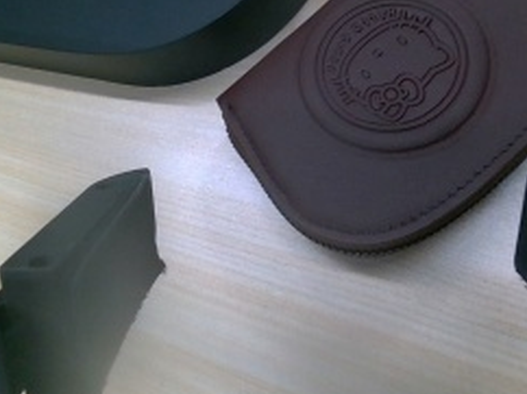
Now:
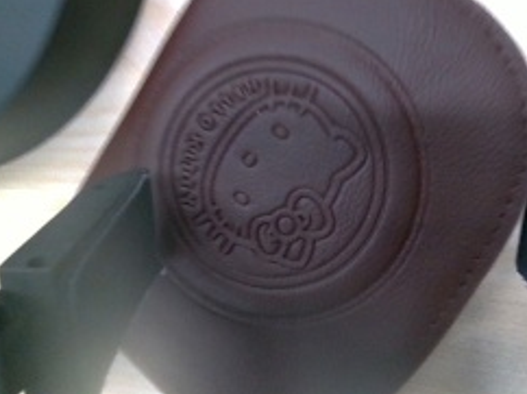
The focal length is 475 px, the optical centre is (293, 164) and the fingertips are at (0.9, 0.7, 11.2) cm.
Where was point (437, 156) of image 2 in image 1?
[502, 69]
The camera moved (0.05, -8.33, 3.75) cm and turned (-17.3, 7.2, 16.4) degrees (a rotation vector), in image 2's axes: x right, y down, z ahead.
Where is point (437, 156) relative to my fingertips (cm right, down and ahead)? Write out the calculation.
In image 1: (502, 69)
Lens distortion: small
With the camera's turn undone = (502, 69) rotated by (17.3, -7.2, -16.4) degrees = (398, -140)
Disparity in y = -140 - 156 = -296 px
Pixels from centre = -140 - 164 = -304 px
Depth = (focal length * move down - pixels from centre * move ahead) / disparity = (475 * (-8.33) - (-304) * 3.75) / (-296) = (-3956.75 - (-1140)) / (-296) = -2816.75 / (-296) = 9.5 cm
Right of the camera = (x - centre x) * depth / focal length = (437 - 293) * 9.5 / 475 = 2.9 cm
Down from the camera = (y - centre y) * depth / focal length = (156 - 164) * 9.5 / 475 = -0.2 cm
From the fingertips = (right, down, depth) - fingertips = (2.9, -0.2, 9.5) - (0.9, 0.7, 11.2) = (2.0, -0.9, -1.7) cm
Would closing now pinch that exact spot? maybe
